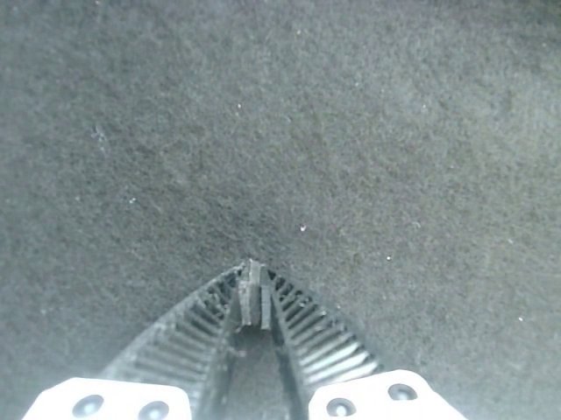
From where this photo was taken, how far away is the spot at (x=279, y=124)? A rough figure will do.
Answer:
126 mm.
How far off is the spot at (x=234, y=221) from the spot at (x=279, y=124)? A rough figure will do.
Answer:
34 mm.
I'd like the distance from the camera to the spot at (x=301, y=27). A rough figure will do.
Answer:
127 mm.
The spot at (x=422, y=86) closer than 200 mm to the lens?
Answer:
Yes.
